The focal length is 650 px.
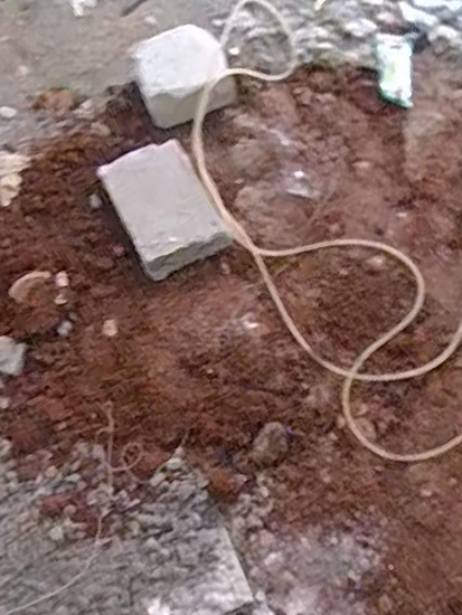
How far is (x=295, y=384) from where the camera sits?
140.0 cm

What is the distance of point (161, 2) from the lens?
192.7 cm

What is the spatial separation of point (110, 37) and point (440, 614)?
1.65 m

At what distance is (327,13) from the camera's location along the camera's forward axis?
1.90m

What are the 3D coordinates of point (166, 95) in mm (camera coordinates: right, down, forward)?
(-160, -531, 1743)

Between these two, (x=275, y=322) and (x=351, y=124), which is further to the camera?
(x=351, y=124)

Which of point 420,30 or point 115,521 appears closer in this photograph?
point 115,521

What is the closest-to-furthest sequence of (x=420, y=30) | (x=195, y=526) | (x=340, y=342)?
(x=195, y=526) < (x=340, y=342) < (x=420, y=30)

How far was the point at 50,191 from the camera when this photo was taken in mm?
1670

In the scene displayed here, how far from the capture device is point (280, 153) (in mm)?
1690

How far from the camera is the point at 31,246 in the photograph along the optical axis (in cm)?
160.4

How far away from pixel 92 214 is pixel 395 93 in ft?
2.74

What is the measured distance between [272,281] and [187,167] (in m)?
0.34

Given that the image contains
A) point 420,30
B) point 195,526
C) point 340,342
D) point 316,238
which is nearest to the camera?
point 195,526

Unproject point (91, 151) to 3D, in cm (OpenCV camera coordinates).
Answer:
(-35.0, -38.9, 174.4)

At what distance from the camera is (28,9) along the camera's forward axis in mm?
1953

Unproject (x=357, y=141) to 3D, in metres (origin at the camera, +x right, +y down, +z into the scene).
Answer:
(0.324, -0.418, 1.690)

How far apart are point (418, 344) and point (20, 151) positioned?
1118mm

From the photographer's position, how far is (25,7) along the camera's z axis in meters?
1.96

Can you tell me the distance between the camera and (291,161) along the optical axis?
1.68m

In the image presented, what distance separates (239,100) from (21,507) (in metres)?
1.11

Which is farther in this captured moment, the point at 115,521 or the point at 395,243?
the point at 395,243

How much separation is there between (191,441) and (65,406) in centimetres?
28.7
